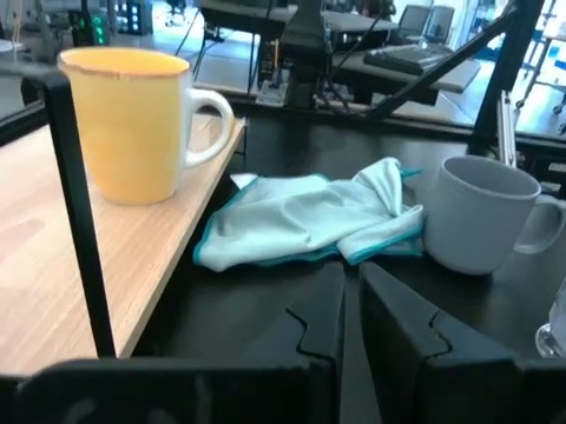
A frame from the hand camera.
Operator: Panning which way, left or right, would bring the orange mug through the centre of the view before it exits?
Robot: left
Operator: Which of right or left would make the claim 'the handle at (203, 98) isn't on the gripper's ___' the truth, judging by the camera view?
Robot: right
